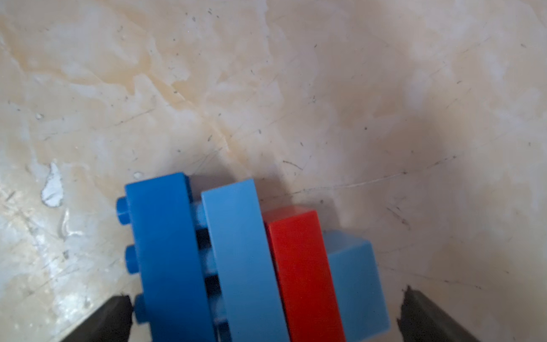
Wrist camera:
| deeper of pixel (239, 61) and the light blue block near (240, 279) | pixel (239, 61) |
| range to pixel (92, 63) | 12.0 cm |
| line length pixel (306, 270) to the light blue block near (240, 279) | 2.4 cm |
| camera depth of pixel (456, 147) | 16.4 cm |
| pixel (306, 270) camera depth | 10.5 cm |
